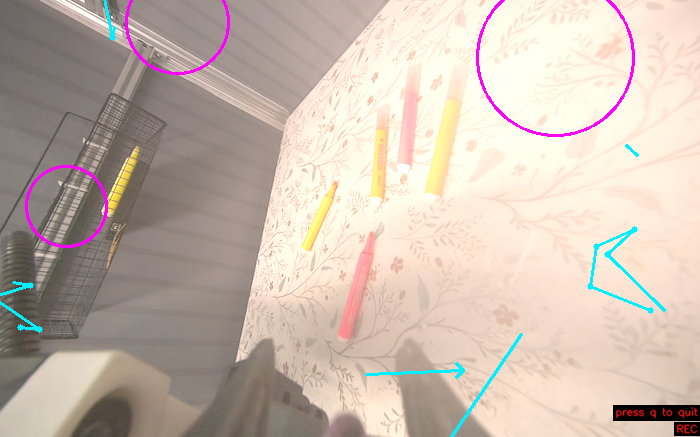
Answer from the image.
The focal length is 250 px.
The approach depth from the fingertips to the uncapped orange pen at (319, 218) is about 29.4 centimeters.
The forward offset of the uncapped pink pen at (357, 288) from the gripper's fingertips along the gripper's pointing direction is 15.5 centimeters.
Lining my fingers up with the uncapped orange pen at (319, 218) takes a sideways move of 2.5 centimeters to the left.
